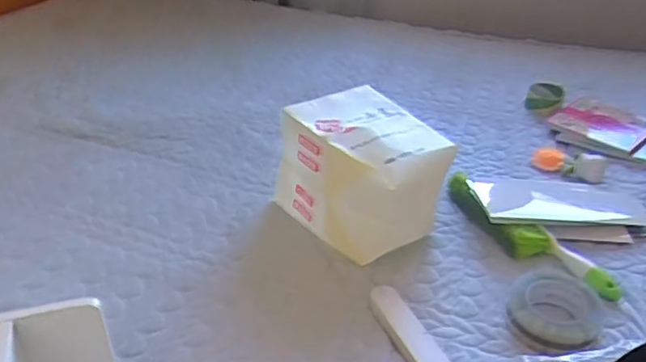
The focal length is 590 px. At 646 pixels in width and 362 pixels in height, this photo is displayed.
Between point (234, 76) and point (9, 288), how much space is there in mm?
707

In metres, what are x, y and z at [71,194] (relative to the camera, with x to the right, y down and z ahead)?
(-0.436, 0.023, 1.020)

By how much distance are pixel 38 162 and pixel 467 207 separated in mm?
776

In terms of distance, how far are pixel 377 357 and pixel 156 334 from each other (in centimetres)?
29.1

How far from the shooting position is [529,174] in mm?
1109

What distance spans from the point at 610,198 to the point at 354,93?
19.73 inches

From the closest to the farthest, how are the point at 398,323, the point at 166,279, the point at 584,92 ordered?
the point at 398,323 < the point at 166,279 < the point at 584,92

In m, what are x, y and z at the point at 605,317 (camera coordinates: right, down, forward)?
(0.382, 0.184, 0.795)

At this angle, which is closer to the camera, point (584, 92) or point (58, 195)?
point (58, 195)

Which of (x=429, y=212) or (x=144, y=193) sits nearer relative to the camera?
(x=429, y=212)

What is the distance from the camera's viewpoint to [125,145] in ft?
3.803

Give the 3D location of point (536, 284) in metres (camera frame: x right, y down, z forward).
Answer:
(0.301, 0.145, 0.829)

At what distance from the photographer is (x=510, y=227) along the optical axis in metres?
0.926

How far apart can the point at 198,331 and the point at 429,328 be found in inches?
12.09

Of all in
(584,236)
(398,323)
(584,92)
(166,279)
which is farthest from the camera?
(584,92)

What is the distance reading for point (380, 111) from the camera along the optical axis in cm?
94.8

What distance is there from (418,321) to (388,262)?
12.4 centimetres

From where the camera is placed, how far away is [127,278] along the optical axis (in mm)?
847

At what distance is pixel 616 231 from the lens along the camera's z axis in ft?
3.177

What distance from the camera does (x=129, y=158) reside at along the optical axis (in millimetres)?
1116

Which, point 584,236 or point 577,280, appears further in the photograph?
point 584,236

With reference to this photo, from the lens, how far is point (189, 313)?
31.72 inches

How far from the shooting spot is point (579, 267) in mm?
904
